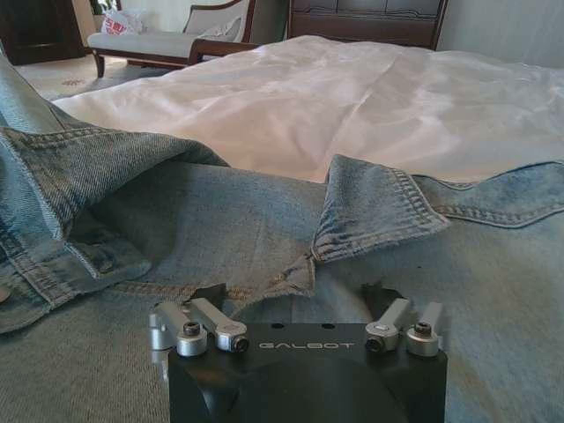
closer: the spot at (122, 101) or the spot at (152, 270): spot at (152, 270)
the spot at (507, 99) camera range (meters): 0.726
range to the spot at (17, 85) (meters): 0.264
